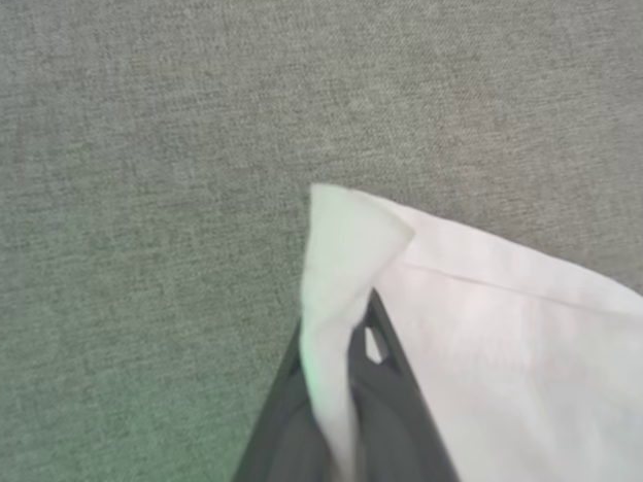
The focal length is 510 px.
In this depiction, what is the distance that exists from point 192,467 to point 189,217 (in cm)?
6.1

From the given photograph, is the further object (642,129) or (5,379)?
(642,129)

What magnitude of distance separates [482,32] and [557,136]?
0.040 metres

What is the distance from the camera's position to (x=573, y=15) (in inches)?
6.23

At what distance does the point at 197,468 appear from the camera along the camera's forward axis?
127 millimetres

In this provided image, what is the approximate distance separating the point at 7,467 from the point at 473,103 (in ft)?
0.498

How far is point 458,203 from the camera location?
0.142 meters

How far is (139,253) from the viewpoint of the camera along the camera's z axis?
0.128 meters

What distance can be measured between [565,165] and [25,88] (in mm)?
151

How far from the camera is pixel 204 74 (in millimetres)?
135

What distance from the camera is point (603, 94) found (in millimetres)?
156

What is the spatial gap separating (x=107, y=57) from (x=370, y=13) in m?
0.074

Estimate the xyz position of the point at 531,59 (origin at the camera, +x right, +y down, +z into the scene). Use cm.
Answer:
(6.6, -5.8, 15.3)

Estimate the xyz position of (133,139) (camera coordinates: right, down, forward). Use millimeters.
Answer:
(-48, -26, 131)

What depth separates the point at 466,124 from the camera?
0.478ft

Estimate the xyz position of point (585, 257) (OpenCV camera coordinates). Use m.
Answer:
(0.079, 0.005, 0.146)

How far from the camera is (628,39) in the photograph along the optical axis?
6.33 inches

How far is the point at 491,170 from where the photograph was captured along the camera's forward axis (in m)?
0.145

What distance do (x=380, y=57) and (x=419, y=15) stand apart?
0.066 ft
